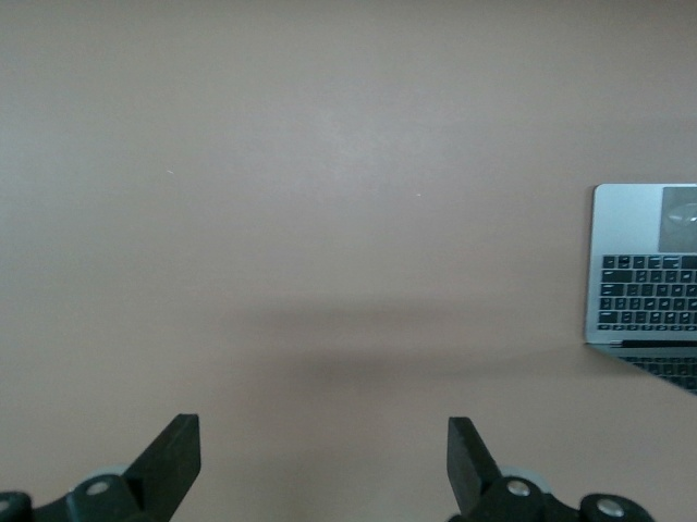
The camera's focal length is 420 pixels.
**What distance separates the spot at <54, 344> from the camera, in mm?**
Around 587mm

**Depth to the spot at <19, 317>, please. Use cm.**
Around 58.4cm

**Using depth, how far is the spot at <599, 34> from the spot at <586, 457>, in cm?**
Around 55.6cm

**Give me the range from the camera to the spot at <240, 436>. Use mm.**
Around 593mm

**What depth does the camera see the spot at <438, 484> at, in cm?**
Around 59.1cm

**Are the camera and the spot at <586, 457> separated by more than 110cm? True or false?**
False

